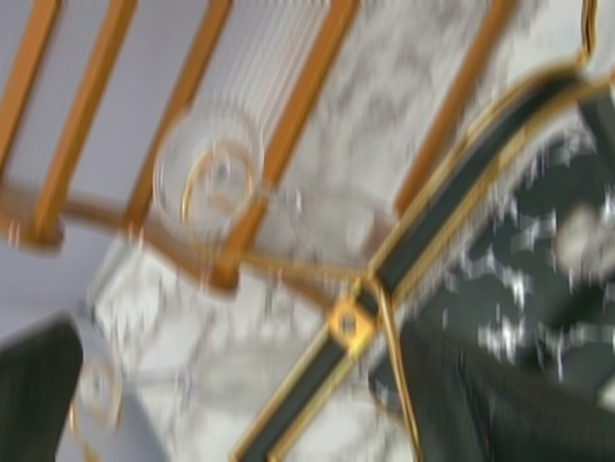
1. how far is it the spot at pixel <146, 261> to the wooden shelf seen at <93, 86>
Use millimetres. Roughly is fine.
418 mm
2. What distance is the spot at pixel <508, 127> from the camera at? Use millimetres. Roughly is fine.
194 mm
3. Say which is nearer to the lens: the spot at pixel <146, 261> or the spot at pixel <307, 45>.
The spot at pixel <307, 45>
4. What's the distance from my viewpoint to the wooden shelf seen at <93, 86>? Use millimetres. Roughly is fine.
315 mm
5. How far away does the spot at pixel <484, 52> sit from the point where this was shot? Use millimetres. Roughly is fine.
483 mm
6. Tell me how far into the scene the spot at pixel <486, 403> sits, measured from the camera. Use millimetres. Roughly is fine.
96 mm
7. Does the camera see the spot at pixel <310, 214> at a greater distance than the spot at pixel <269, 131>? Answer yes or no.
No
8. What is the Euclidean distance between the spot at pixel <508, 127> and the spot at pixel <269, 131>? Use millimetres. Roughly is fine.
247 mm
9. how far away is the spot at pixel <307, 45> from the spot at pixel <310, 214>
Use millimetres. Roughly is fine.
140 mm
